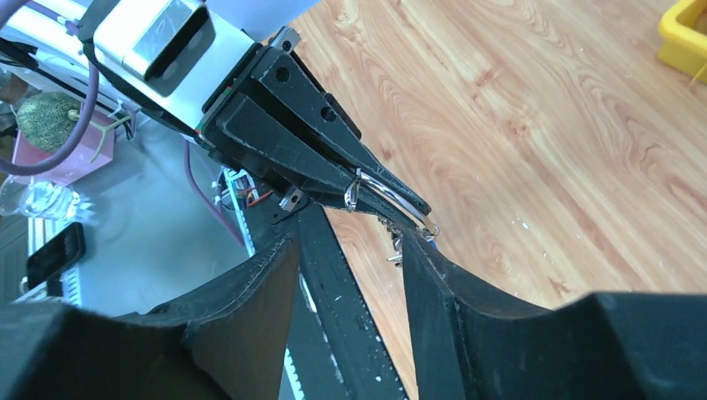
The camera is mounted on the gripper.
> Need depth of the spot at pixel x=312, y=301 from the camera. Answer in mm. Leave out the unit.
468
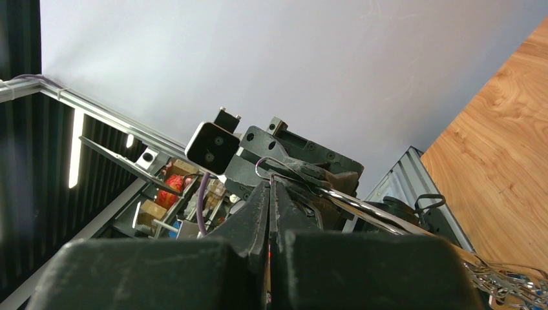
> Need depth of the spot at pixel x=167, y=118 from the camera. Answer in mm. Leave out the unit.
732
